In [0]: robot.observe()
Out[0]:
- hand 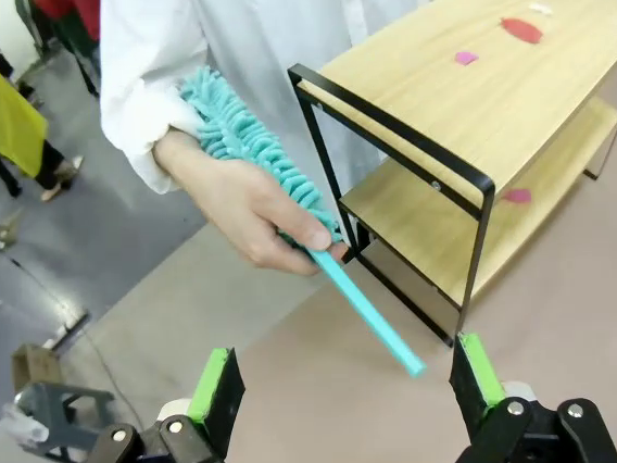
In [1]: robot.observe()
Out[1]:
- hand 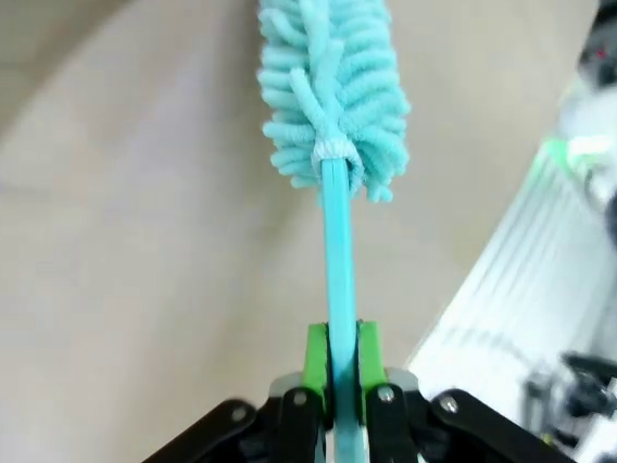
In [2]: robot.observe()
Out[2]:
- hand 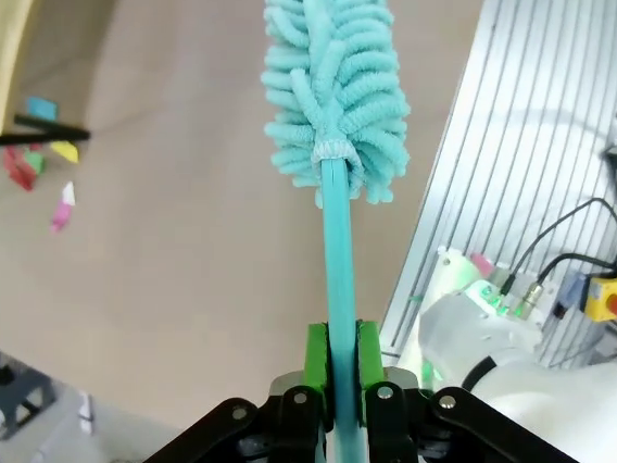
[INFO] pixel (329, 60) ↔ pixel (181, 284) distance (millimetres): 379
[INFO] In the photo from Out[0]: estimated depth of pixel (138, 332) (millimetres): 1810
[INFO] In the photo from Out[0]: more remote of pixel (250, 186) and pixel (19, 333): pixel (19, 333)
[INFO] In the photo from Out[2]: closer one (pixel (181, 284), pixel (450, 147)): pixel (181, 284)
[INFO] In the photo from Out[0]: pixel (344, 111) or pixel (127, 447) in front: pixel (127, 447)
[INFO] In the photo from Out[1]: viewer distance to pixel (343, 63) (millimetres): 138
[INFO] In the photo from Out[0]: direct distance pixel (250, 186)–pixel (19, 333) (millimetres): 2697
